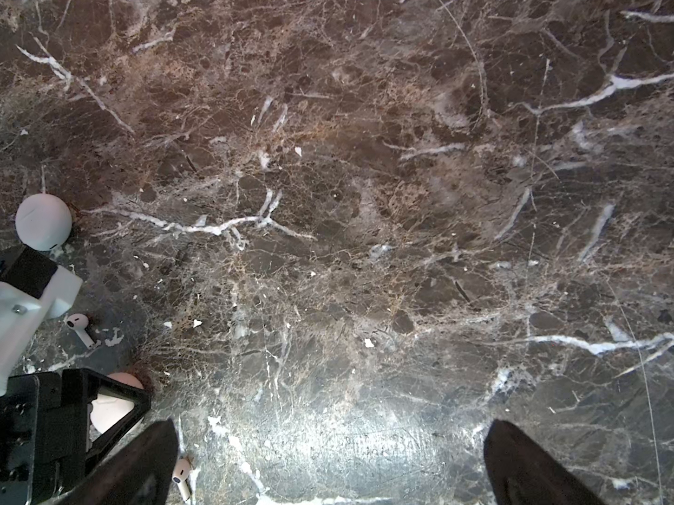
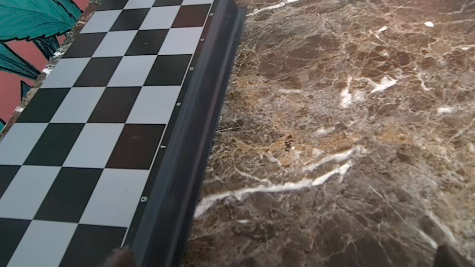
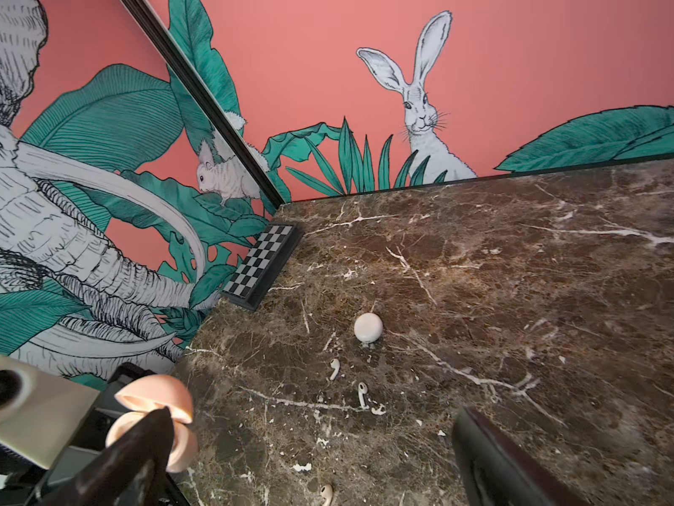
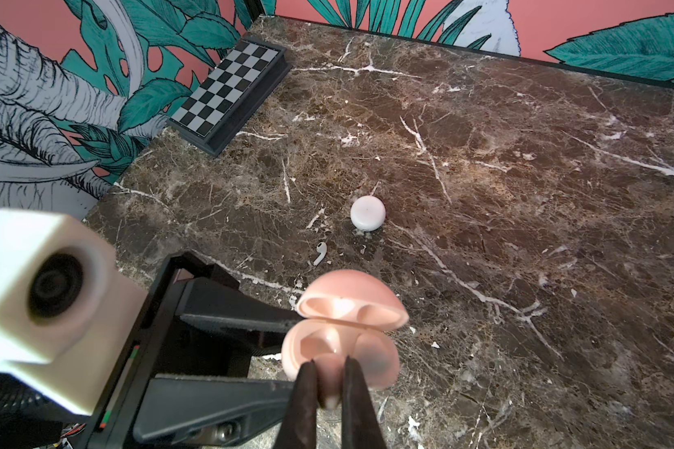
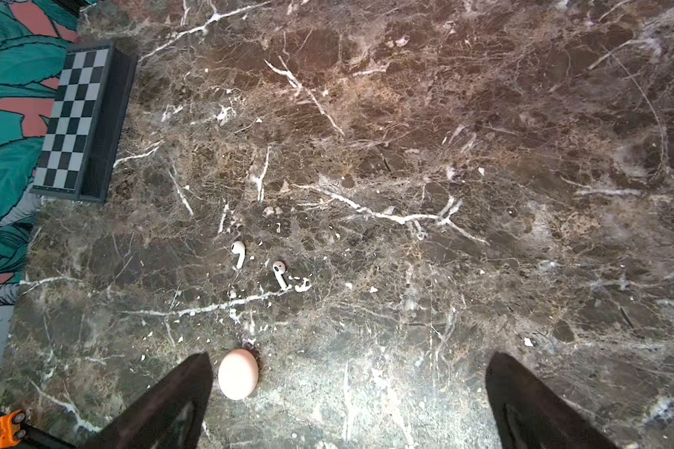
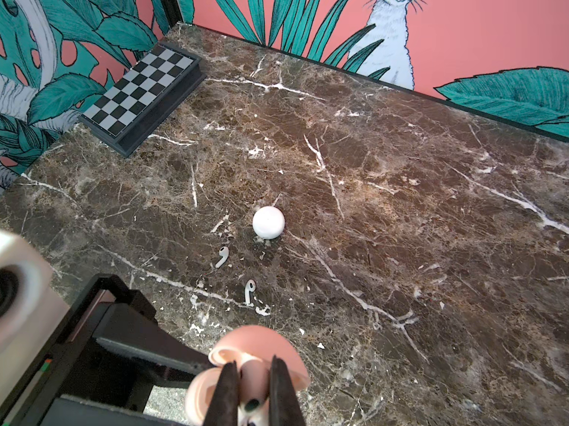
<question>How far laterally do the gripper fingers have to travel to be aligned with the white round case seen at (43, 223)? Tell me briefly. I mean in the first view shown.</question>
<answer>Should be 0.256 metres left.</answer>
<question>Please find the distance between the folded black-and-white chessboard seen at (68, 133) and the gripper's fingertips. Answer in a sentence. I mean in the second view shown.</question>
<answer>That's about 0.160 metres.</answer>
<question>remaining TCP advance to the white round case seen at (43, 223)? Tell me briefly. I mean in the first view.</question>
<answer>0.208 metres in the pointing direction.</answer>
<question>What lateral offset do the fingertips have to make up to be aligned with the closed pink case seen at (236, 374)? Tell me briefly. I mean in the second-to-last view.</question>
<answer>0.123 metres left.</answer>
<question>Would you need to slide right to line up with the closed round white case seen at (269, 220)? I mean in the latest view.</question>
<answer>yes</answer>
